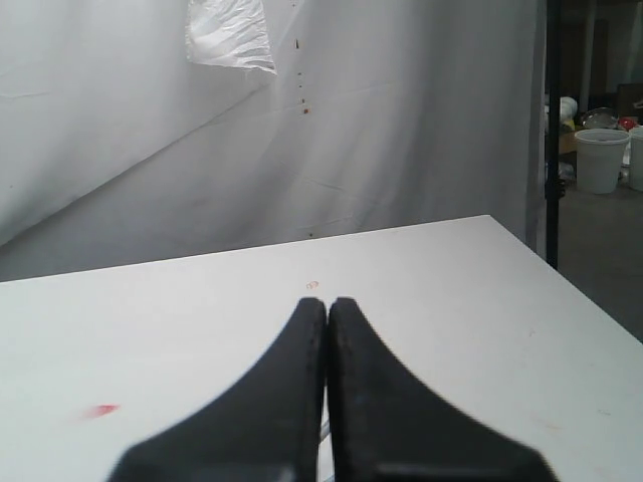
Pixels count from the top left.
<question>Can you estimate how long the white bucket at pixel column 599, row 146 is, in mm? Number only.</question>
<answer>287</answer>
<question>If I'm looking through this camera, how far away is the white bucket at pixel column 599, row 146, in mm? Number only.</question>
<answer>2110</answer>
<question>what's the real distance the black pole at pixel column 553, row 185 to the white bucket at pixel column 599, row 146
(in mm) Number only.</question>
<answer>1460</answer>
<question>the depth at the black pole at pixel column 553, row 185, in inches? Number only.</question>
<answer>35.0</answer>
